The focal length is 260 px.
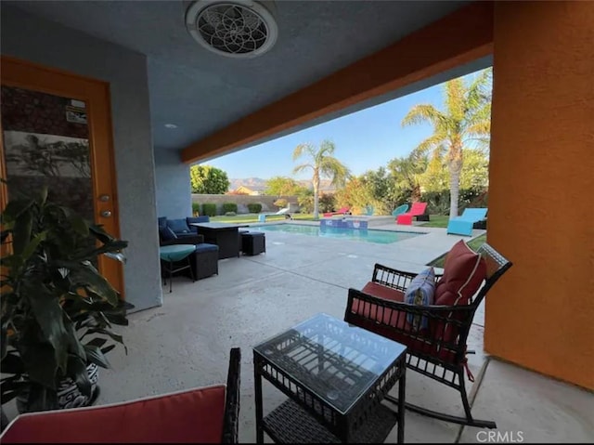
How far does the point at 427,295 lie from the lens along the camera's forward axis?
1.38 m

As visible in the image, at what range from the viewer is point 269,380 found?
1.06 metres

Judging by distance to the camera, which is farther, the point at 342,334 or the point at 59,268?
the point at 342,334

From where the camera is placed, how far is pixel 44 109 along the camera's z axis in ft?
6.79

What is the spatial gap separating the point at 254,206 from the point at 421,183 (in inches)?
411

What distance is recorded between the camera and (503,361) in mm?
1684

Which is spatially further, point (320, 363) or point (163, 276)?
point (163, 276)

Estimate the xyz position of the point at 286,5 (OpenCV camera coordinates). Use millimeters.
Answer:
(-77, -1563, 1878)

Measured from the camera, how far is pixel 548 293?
1527mm

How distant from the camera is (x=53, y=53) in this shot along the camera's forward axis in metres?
2.04

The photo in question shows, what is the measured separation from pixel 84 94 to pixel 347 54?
241cm

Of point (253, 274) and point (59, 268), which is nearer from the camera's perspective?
point (59, 268)

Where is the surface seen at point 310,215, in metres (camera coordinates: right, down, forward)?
(0.85, -0.41, 16.44)

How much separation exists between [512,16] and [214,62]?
8.10ft

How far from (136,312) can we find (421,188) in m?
13.9

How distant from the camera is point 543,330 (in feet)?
5.08

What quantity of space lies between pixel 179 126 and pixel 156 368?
4.64 meters

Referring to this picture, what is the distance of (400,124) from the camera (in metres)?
8.33

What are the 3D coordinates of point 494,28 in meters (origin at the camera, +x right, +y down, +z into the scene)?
(1.28, -1.26, 1.69)

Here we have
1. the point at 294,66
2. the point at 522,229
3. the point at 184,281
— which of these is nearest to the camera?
the point at 522,229

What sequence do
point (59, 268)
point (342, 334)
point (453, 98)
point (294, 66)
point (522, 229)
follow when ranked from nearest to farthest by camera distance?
point (59, 268)
point (342, 334)
point (522, 229)
point (294, 66)
point (453, 98)

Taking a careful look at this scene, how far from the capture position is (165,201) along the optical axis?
7074 millimetres

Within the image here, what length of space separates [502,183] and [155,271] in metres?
2.96
